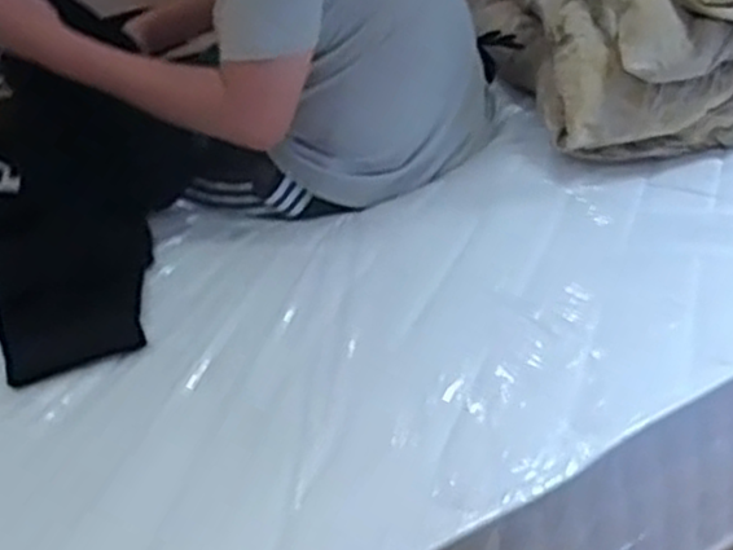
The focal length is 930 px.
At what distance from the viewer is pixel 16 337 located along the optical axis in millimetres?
1188

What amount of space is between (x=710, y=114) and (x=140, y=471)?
89.1 centimetres

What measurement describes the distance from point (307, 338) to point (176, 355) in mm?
140

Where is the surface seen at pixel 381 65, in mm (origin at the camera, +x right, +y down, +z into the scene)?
(24, -303, 1351)

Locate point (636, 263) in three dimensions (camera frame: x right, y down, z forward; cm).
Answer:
(33.0, -1.4, 110.8)

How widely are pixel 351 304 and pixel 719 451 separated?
1.478ft

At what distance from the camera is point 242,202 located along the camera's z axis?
152.0 cm

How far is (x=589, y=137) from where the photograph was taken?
1.32 m

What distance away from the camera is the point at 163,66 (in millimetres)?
1271

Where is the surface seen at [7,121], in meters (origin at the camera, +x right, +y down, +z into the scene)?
(-0.537, -0.243, 1.575)

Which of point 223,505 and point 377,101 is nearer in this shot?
point 223,505

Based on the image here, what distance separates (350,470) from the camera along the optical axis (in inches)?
37.39

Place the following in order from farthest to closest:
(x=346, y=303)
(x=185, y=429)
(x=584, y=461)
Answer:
(x=346, y=303) → (x=185, y=429) → (x=584, y=461)

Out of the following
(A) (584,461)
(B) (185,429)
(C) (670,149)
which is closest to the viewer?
(A) (584,461)

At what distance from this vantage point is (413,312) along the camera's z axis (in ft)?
3.67

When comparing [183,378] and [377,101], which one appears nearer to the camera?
[183,378]

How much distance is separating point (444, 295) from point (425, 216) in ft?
0.68

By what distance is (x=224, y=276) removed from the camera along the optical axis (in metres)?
1.24

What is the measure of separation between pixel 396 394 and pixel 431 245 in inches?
11.69

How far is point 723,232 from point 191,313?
0.66 meters

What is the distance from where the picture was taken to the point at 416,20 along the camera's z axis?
4.528 ft

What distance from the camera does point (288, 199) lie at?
1.48m

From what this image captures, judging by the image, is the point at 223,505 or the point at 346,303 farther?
the point at 346,303
